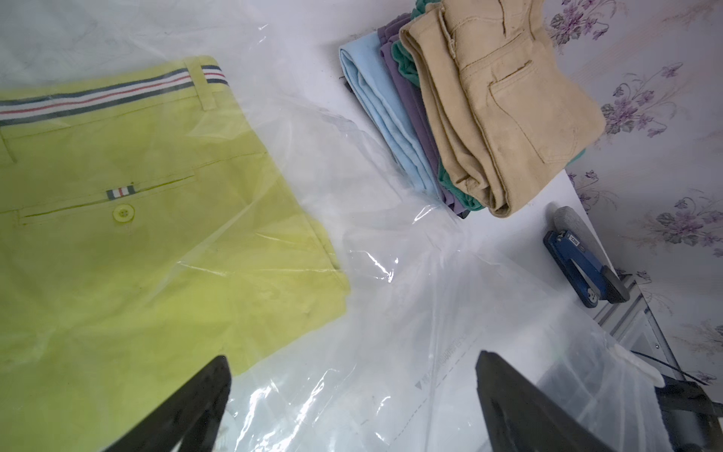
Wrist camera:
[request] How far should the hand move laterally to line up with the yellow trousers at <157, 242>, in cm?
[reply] left by 17.7
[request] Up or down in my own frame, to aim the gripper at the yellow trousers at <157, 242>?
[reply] down
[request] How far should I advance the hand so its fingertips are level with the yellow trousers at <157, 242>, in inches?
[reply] 5.1
